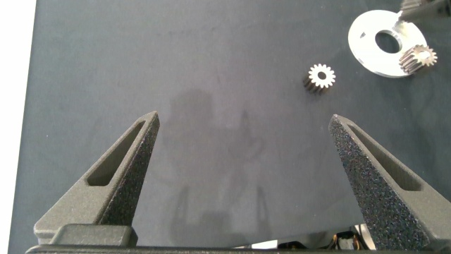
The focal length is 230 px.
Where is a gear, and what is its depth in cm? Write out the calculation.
Pixel: (320, 80)
Opposite edges: (314, 92), (326, 66)
Size in pixels = √((326 - 314)² + (92 - 66)²) = 29 px
True size ≈ 4.4 cm
Distance = focal length · true size / size in pixels = 230 · 4.4 / 29 = 34.9 cm
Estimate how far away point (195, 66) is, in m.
0.38
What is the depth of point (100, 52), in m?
0.38
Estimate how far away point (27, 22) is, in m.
0.39
